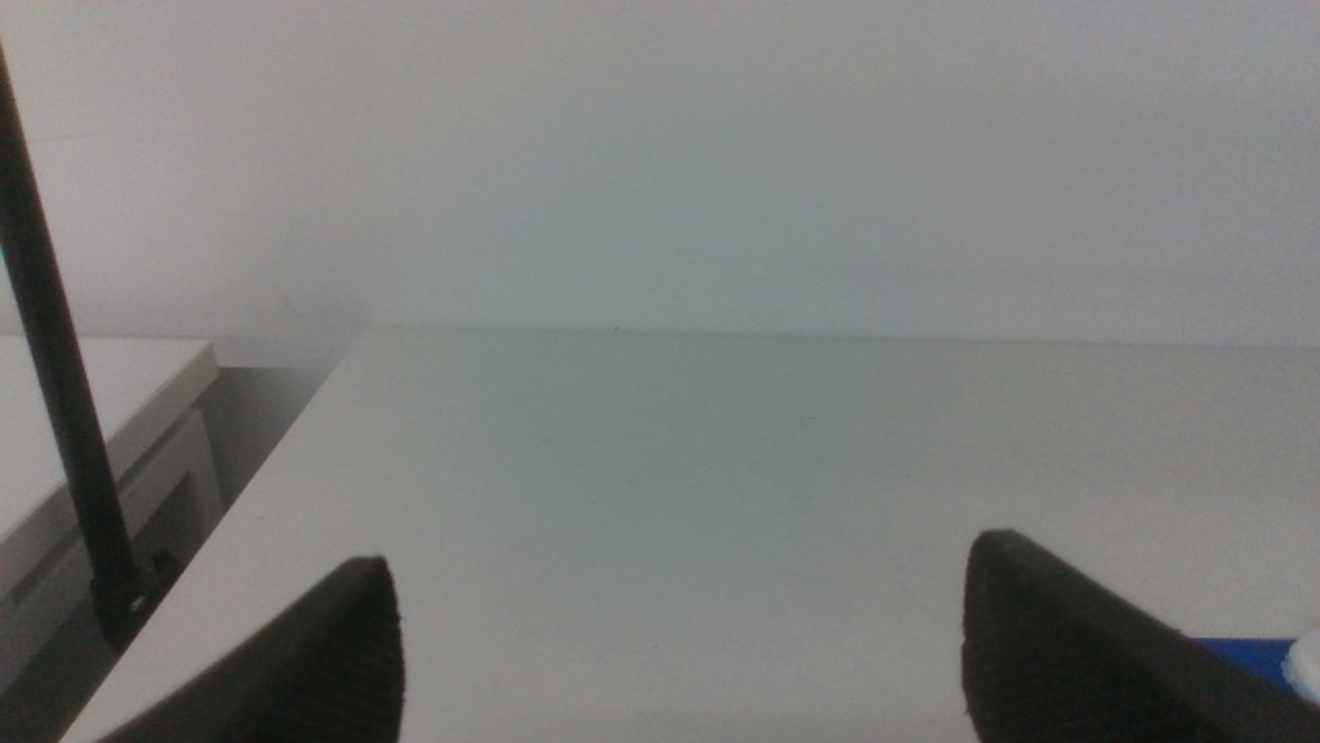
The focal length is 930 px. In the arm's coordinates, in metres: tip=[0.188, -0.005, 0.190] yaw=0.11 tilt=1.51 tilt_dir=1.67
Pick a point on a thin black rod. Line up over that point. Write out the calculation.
Thin black rod: at (75, 413)
Spot straight below the gripper: below the picture
Error right in the picture ~ -0.270 m
Error up in the picture ~ 0.297 m
Picture right, in the arm's axes = (cos(yaw), sin(yaw)) = (cos(0.11), sin(0.11)) = (0.994, 0.110)
Picture up, in the arm's axes = (-sin(yaw), cos(yaw)) = (-0.110, 0.994)
Move = error right * picture right + error up * picture up = -0.270 * (0.994, 0.110) + 0.297 * (-0.110, 0.994) = (-0.301, 0.266) m
Goal = tip + move = (0.188, -0.005) + (-0.301, 0.266) = (-0.113, 0.261) m
Distance to move = sqrt((-0.301)**2 + 0.266**2) = 0.402 m
Lined up before the move (within 0.02 m)? 0.402 >= 0.02, so no
